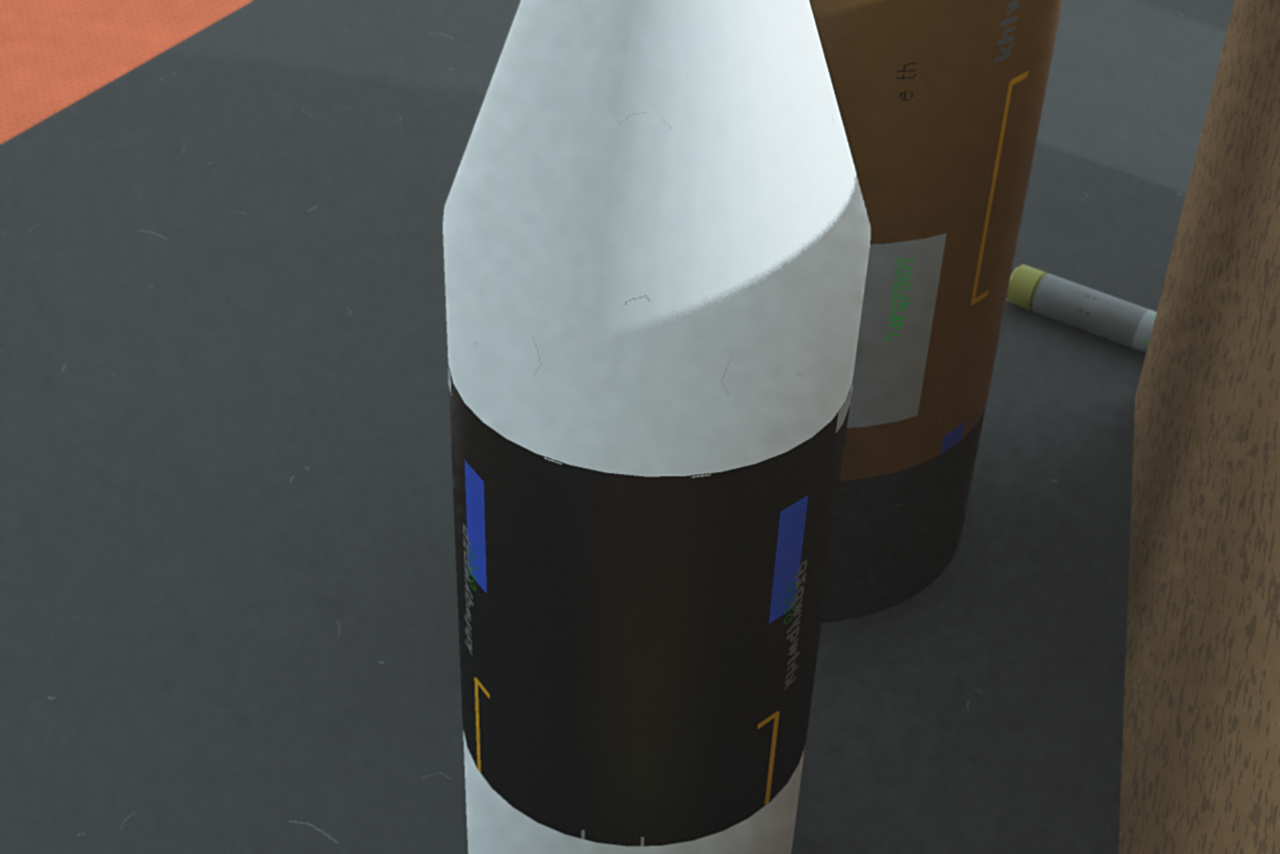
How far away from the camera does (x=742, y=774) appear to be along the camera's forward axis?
26.9 centimetres

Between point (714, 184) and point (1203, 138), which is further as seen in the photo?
point (1203, 138)

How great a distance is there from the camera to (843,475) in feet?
1.147

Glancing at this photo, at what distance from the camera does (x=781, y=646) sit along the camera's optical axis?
0.257 metres

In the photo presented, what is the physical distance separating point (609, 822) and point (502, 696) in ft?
0.088

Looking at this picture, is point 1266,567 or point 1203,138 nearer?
point 1266,567

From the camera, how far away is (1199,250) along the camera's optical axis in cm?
36.7

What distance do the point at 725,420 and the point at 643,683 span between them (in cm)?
4.8

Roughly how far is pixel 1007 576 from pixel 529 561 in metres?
0.178

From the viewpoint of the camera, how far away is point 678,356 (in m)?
0.216

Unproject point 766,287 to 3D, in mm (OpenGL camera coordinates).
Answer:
(16, 18, -215)

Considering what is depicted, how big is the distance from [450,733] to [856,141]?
0.143 m

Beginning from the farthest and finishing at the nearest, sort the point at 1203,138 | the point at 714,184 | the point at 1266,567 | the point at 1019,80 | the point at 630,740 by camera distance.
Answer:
1. the point at 1203,138
2. the point at 1019,80
3. the point at 630,740
4. the point at 1266,567
5. the point at 714,184

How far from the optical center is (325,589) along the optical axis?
378mm

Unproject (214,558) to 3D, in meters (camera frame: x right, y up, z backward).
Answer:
(-0.097, -0.030, -0.385)

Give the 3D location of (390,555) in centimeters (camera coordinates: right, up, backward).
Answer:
(-5.7, -3.0, -38.8)

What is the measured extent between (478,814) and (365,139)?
1.042 feet

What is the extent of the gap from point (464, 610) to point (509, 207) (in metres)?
0.077

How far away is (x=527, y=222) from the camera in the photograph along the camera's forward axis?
0.706 ft

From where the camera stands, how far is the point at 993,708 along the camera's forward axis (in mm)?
355

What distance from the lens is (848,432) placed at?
0.343 m

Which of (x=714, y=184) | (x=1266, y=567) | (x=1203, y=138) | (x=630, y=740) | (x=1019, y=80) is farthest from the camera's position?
(x=1203, y=138)
